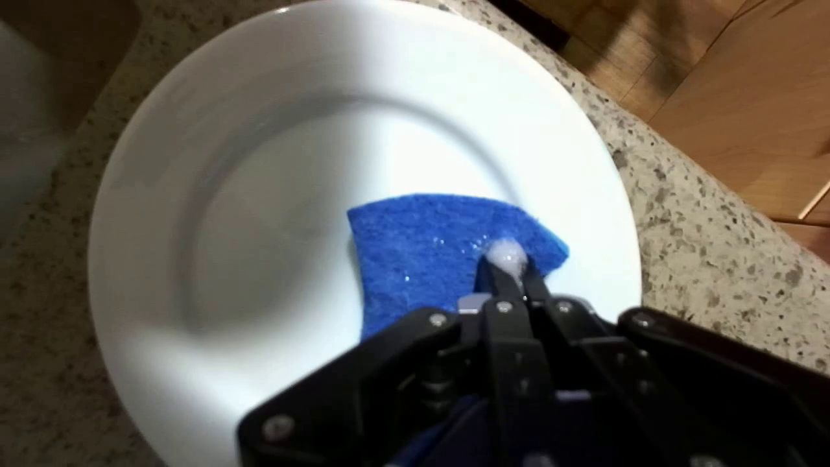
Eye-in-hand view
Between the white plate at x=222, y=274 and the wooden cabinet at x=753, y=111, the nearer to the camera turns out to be the white plate.
